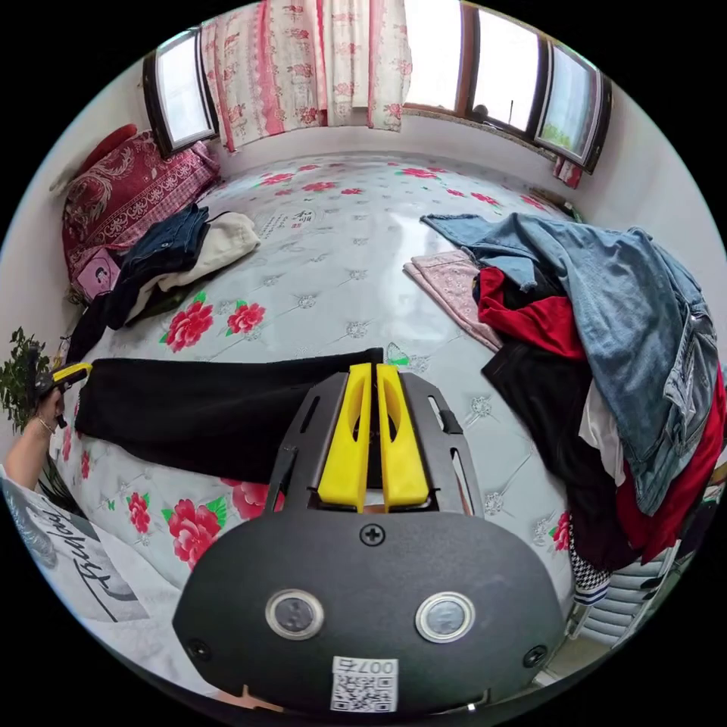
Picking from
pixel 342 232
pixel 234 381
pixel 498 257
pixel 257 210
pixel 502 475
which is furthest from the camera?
pixel 257 210

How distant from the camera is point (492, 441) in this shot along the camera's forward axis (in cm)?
28.4

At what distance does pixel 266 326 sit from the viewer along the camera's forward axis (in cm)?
38.8

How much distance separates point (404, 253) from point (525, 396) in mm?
422

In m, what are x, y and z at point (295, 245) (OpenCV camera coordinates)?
(-0.186, -0.341, 0.512)

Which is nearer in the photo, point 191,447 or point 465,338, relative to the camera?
point 191,447

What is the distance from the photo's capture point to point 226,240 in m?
0.479

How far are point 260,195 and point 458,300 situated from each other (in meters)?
1.059

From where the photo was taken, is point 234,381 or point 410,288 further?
point 410,288

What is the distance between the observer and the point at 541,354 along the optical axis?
299 mm

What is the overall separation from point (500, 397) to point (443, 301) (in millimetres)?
215

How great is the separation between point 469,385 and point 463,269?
11.80 inches

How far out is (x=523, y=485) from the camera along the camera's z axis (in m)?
0.249

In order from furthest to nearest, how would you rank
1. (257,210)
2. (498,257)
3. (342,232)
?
1. (257,210)
2. (342,232)
3. (498,257)

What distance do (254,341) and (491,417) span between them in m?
0.440

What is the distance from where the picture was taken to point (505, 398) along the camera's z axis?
0.311 m

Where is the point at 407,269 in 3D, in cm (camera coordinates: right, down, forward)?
(10.1, -22.4, 44.1)

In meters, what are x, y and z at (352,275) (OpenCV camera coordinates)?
(-0.023, -0.210, 0.445)

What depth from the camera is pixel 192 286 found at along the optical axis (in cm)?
46.4

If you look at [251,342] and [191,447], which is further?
[251,342]

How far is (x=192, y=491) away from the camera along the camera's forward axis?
0.249 m

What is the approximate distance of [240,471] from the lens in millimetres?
266

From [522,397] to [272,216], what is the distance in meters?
0.919
